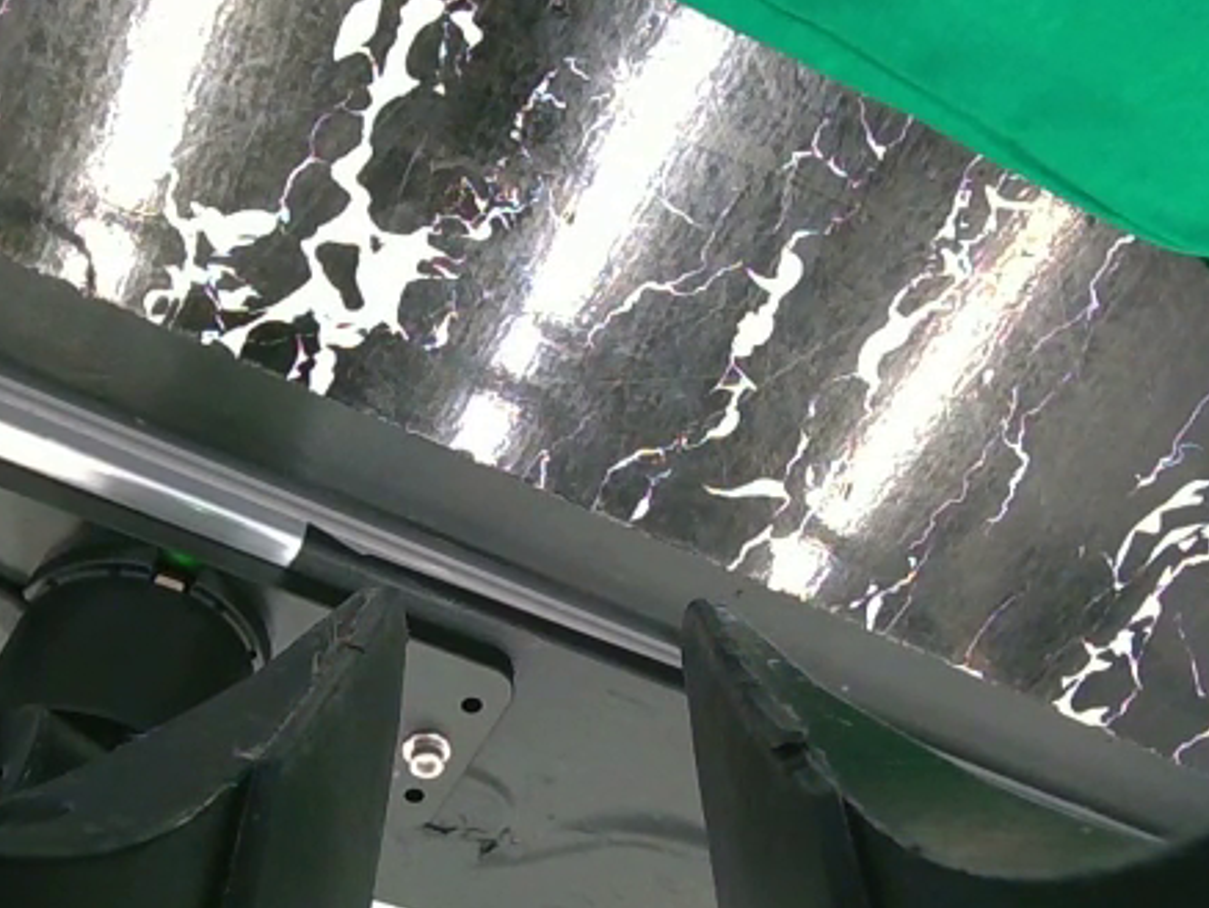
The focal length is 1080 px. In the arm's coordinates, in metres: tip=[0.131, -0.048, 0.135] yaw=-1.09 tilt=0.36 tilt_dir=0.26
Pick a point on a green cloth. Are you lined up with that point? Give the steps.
Green cloth: at (1171, 15)
Going straight down, the gripper lands at: (509, 304)
Gap right in the picture ≈ 0.147 m
Gap up in the picture ≈ 0.067 m
Picture right, in the arm's axes = (cos(yaw), sin(yaw)) = (cos(-1.09), sin(-1.09)) = (0.462, -0.887)
Picture up, in the arm's axes = (-sin(yaw), cos(yaw)) = (0.887, 0.462)
Move = gap right * picture right + gap up * picture up = 0.147 * (0.462, -0.887) + 0.067 * (0.887, 0.462) = (0.127, -0.099) m
New position = tip + move = (0.131, -0.048) + (0.127, -0.099) = (0.258, -0.147) m
Distance to move = sqrt(0.127^2 + (-0.099)^2) = 0.161 m
Lined up (within 0.02 m)? 0.161 >= 0.02, so no
